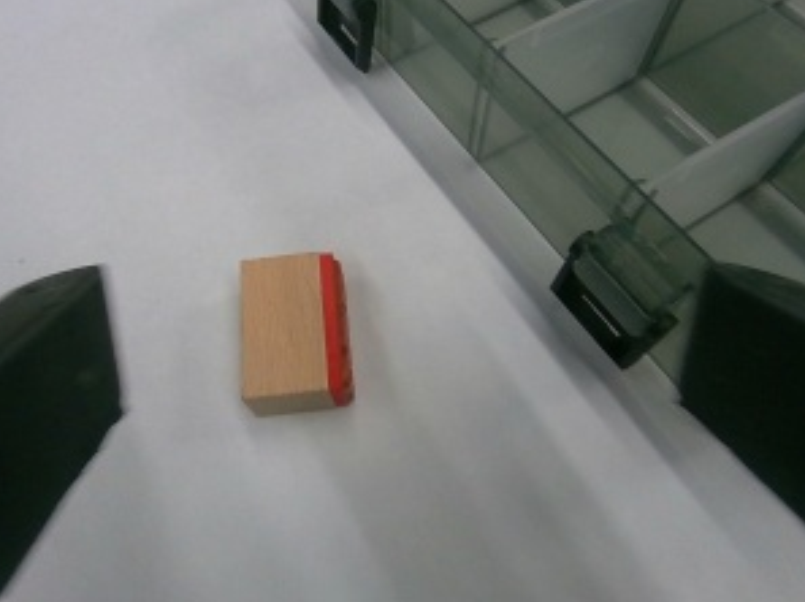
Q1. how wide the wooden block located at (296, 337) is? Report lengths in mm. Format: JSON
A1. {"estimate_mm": 24}

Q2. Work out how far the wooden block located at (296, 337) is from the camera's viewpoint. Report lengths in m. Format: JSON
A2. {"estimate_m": 0.134}

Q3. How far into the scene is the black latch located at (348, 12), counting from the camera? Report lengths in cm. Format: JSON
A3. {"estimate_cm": 17.1}

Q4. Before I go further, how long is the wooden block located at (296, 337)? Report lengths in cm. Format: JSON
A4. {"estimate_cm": 3.7}

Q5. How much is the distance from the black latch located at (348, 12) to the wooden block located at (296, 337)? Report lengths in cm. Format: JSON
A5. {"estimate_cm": 10.0}

